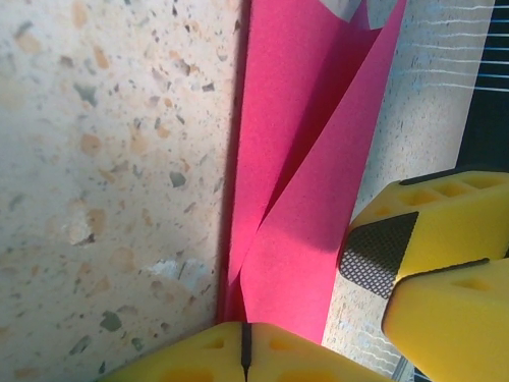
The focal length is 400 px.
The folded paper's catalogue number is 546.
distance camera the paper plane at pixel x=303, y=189 4.1 inches
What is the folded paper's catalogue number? 546
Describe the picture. A folded piece of pinkish-red paper lies on a speckled surface, with yellow gripper parts at the bottom and right.
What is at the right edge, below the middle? Yellow gripper fingers with a black textured pad
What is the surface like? It is a pale, speckled stone-like surface with brown and grey flecks.
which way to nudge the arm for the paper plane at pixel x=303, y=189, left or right right
